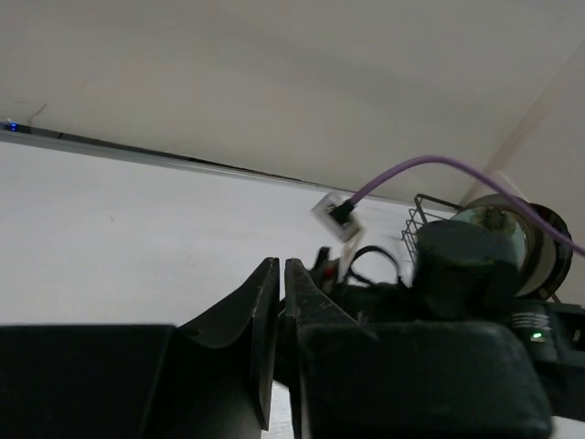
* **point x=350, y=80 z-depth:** 27.7 in
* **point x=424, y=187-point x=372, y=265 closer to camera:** point x=372, y=265
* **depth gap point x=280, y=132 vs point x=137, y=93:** 4.9 in
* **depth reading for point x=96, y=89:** 23.6 in
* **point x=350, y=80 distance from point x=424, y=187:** 16.0 in
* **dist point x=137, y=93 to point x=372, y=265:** 21.0 in
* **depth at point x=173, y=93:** 25.1 in
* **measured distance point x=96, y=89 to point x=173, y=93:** 4.9 in
